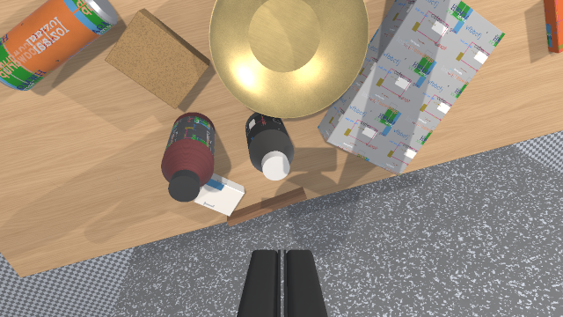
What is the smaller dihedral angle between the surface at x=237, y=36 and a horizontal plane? 30 degrees
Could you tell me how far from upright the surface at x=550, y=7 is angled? 1 degree
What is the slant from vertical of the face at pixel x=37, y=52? 77 degrees
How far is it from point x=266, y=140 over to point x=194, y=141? 8 cm
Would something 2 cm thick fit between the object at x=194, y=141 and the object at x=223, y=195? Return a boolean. True
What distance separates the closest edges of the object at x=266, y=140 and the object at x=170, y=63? 9 cm
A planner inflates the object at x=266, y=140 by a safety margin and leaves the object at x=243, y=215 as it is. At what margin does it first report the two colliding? 9 cm
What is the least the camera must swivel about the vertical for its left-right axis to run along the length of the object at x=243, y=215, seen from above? 18 degrees
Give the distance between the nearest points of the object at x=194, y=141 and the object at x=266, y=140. 4 cm
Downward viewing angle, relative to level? 62 degrees
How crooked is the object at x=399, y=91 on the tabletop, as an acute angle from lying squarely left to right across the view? 61 degrees
